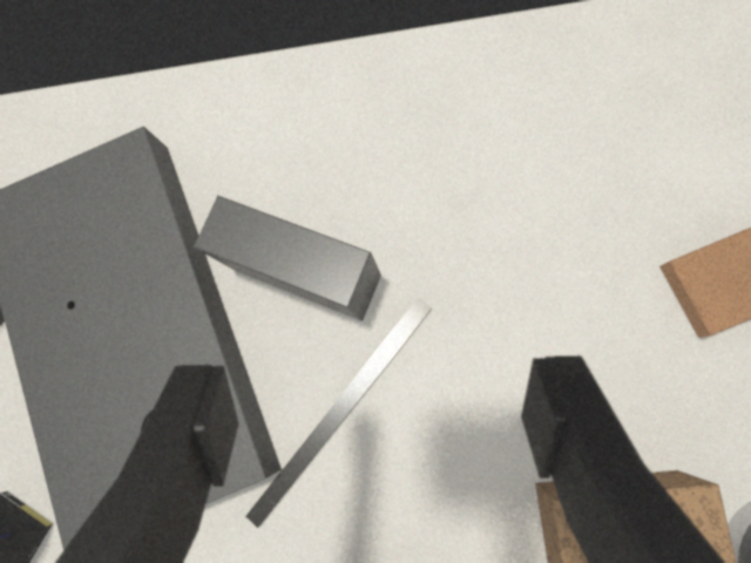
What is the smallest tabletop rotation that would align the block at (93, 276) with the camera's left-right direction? 67°.
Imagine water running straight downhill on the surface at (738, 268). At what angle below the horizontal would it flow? 0°.
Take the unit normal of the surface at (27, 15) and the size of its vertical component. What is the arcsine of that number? 0°.
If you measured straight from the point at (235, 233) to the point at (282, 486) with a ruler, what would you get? 13.7 centimetres.
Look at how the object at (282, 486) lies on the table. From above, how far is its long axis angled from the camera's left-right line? 51°.
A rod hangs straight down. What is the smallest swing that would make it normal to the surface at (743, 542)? 89°.
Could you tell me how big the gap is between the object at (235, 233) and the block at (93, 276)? 1.3 centimetres.
